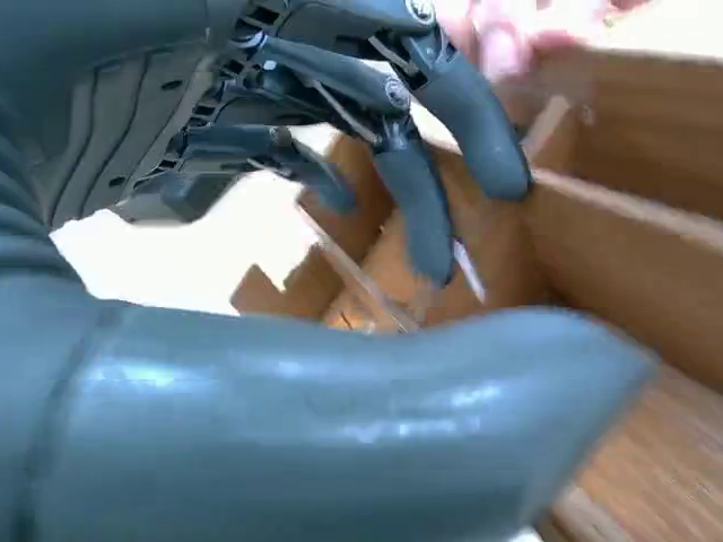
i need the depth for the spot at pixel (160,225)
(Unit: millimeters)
577 millimeters
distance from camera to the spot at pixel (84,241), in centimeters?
66.4 centimeters
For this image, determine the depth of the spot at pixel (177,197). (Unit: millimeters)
522 millimeters
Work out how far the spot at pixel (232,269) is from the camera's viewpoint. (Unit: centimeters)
42.6 centimeters
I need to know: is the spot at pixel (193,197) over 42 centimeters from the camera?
yes
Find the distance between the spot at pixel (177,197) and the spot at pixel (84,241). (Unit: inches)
8.9 inches
